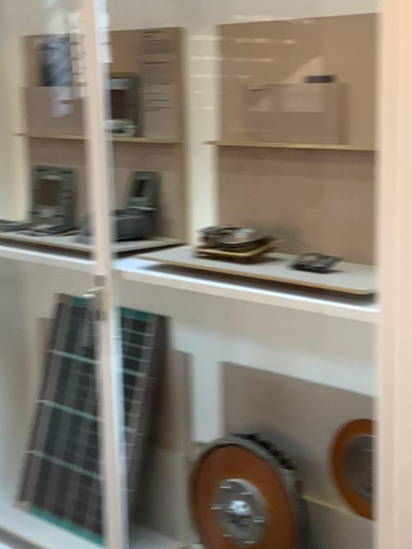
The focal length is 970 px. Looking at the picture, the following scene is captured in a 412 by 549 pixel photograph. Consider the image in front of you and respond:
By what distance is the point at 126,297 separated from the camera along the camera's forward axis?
103 inches

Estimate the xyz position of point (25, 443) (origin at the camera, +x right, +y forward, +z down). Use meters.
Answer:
(-0.59, 3.25, 0.56)

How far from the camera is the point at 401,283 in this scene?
185 centimetres

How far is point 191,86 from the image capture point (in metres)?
2.65

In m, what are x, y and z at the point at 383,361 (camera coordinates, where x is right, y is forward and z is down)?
(0.35, 1.89, 0.17)

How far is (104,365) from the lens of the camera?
2.42 m

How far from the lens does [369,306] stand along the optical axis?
6.41 ft

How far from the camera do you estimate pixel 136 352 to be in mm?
2905

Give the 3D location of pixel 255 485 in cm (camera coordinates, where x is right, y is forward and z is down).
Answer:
(13, 256, 55)

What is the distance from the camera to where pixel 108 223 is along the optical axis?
285 centimetres

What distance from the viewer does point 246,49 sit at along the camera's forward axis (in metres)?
2.50

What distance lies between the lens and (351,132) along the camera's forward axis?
2271mm
